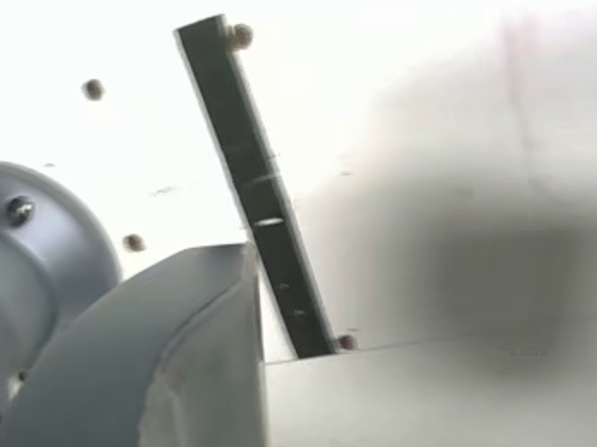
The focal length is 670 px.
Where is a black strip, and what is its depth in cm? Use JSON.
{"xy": [212, 67], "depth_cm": 25.0}
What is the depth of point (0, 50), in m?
0.265
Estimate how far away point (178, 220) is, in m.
0.287
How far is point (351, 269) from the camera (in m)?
0.280
